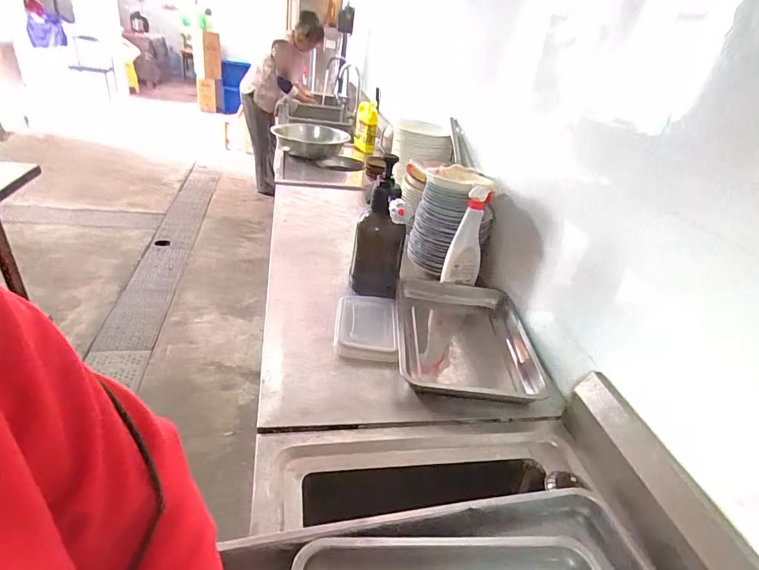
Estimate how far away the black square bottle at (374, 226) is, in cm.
108.4
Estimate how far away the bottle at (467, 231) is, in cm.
110.0
